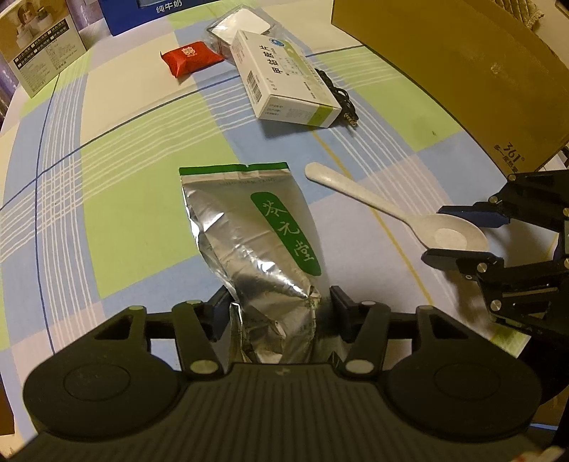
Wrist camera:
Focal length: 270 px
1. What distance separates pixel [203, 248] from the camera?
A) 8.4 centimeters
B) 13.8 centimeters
B
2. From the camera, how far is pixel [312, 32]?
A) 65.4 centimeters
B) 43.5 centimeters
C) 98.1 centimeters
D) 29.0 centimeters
D
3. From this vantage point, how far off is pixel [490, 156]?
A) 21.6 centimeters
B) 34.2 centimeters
A
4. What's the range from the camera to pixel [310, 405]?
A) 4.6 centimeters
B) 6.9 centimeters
A
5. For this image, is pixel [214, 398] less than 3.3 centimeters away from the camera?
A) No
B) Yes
A
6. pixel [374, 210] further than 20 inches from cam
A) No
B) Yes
A
